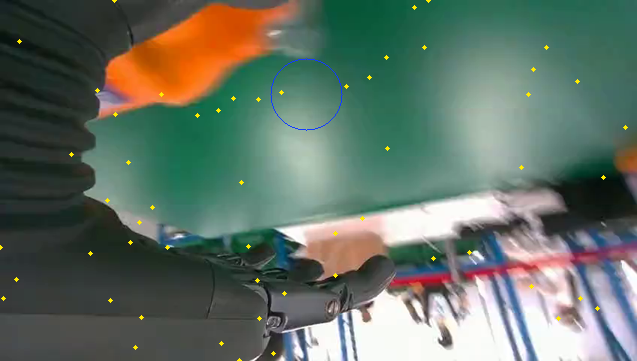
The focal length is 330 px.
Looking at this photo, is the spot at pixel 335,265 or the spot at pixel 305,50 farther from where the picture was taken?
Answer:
The spot at pixel 335,265.
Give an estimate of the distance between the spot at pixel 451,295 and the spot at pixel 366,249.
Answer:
121.7 inches.
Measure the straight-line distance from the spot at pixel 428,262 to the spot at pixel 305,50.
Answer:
82.5 inches.
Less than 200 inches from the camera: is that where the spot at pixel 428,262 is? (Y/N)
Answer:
Y.
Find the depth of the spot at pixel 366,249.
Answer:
36.7 inches.
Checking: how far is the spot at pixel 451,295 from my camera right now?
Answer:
139.0 inches.
